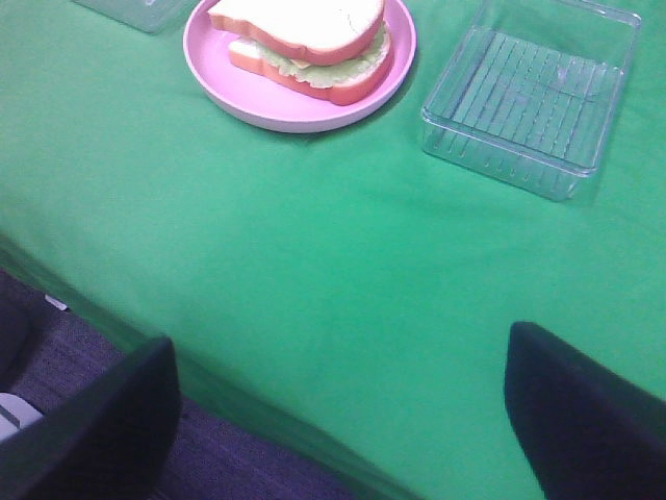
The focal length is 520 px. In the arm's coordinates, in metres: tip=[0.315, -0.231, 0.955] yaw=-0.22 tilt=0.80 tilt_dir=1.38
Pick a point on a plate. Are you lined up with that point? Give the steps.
Plate: pixel (248, 96)
Spot straight below the gripper: (333, 432)
Offset right in the picture ~ -0.074 m
Offset up in the picture ~ 0.281 m
Picture right, in the arm's axes = (cos(yaw), sin(yaw)) = (cos(-0.22), sin(-0.22)) = (0.976, -0.218)
Picture up, in the arm's axes = (-sin(yaw), cos(yaw)) = (0.218, 0.976)
Move = offset right * picture right + offset up * picture up = -0.074 * (0.976, -0.218) + 0.281 * (0.218, 0.976) = (-0.011, 0.290) m
New position = tip + move = (0.315, -0.231) + (-0.011, 0.290) = (0.304, 0.059) m
Distance to move = sqrt((-0.011)**2 + 0.290**2) = 0.290 m
Lined up (within 0.02 m)? 0.290 >= 0.02, so no
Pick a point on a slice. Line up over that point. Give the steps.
Slice: pixel (315, 31)
Spot straight below the gripper: (333, 432)
Offset right in the picture ~ -0.013 m
Offset up in the picture ~ 0.321 m
Picture right, in the arm's axes = (cos(yaw), sin(yaw)) = (cos(-0.22), sin(-0.22)) = (0.976, -0.218)
Picture up, in the arm's axes = (-sin(yaw), cos(yaw)) = (0.218, 0.976)
Move = offset right * picture right + offset up * picture up = -0.013 * (0.976, -0.218) + 0.321 * (0.218, 0.976) = (0.057, 0.316) m
New position = tip + move = (0.315, -0.231) + (0.057, 0.316) = (0.372, 0.085) m
Distance to move = sqrt(0.057**2 + 0.316**2) = 0.321 m
Already lined up (within 0.02 m)? 0.321 >= 0.02, so no
